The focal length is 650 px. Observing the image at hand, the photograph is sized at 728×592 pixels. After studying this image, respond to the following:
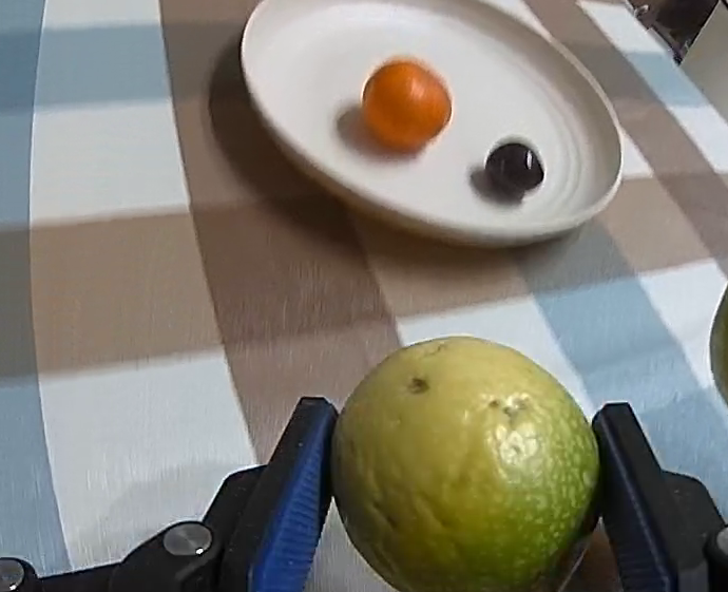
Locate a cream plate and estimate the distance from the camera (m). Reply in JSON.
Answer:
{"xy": [293, 61], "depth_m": 0.302}

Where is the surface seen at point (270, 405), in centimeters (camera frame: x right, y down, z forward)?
(-3.1, 3.6, 21.3)

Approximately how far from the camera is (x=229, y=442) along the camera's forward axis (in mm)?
202

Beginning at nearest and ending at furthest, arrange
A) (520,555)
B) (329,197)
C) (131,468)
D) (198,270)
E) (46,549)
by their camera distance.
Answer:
1. (520,555)
2. (46,549)
3. (131,468)
4. (198,270)
5. (329,197)

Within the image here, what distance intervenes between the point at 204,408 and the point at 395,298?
8.7cm

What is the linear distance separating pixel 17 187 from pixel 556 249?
0.237m

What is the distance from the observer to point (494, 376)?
0.107 meters

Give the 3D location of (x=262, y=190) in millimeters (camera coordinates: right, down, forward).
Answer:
(-43, -43, 265)

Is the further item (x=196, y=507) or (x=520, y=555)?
(x=196, y=507)

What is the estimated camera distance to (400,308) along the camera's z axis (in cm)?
24.9

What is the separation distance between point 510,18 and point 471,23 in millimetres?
24

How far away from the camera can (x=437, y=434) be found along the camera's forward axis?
0.101 meters

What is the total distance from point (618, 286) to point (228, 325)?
0.178 metres

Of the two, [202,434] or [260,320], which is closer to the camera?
[202,434]

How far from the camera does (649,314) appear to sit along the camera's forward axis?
28.2 cm

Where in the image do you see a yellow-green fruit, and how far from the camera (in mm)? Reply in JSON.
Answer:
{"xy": [467, 488], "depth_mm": 98}

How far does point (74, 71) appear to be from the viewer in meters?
0.275

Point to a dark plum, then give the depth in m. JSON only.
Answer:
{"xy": [513, 168], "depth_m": 0.281}

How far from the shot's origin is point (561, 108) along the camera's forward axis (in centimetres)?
34.5

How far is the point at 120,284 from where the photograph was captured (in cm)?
22.3
